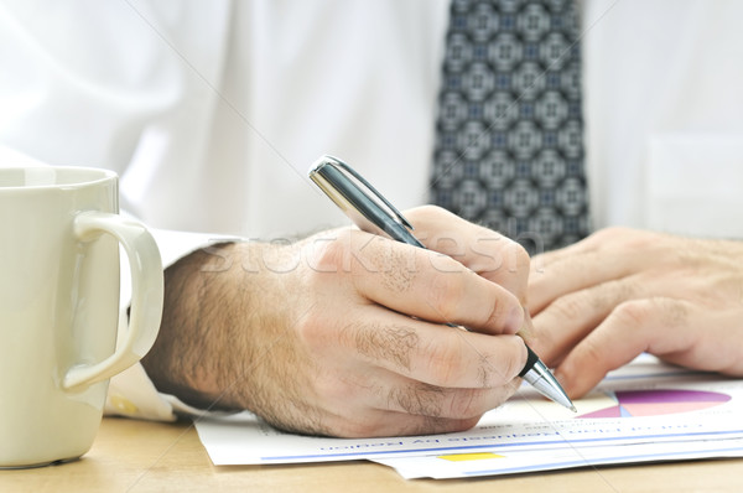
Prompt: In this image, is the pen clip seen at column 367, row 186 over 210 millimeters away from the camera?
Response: yes

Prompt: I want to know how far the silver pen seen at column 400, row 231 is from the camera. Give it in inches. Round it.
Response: That's 17 inches.

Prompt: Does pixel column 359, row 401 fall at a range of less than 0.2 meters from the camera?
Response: no

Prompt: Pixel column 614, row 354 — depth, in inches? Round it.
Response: I'd say 20 inches.

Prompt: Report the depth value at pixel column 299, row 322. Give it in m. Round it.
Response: Estimated at 0.45 meters.

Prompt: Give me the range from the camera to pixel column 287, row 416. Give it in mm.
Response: Approximately 455 millimeters.

